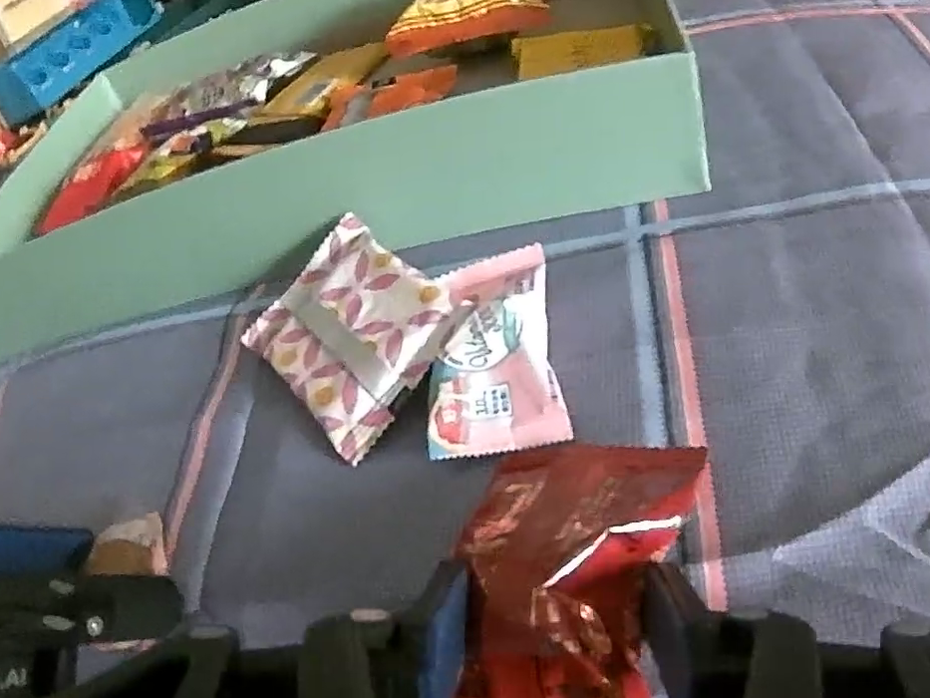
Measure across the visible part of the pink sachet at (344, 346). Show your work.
Real size ~ 5.7 cm
Opposite edges: (300, 399), (411, 267)
Apparent size = sqrt((411 - 300)**2 + (399 - 267)**2) = 172 px
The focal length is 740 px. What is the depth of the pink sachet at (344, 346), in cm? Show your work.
Distance from the camera = focal length * real size / apparent size = 740 * 5.7 / 172 = 24.5 cm
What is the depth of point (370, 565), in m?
0.194
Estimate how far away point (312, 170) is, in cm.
25.1
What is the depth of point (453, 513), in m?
0.199
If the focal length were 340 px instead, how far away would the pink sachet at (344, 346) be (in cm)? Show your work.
Distance from the camera = focal length * real size / apparent size = 340 * 5.7 / 172 = 11.3 cm
